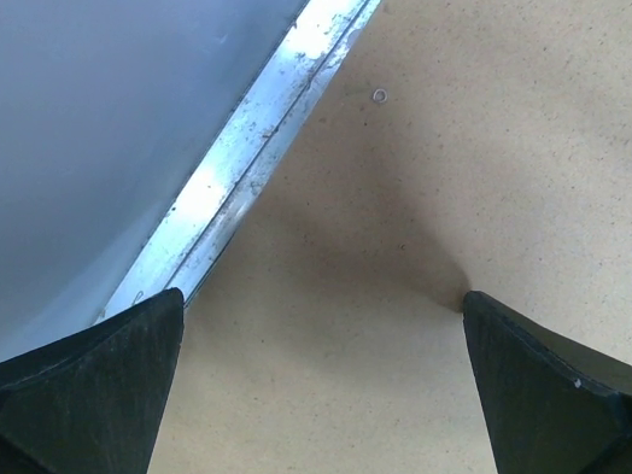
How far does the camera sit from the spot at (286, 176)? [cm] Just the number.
14.3
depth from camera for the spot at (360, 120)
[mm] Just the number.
136
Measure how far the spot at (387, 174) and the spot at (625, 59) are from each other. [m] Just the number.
0.072
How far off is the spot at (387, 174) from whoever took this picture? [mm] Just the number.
140
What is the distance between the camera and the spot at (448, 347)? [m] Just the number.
0.155
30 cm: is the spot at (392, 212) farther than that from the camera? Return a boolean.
false
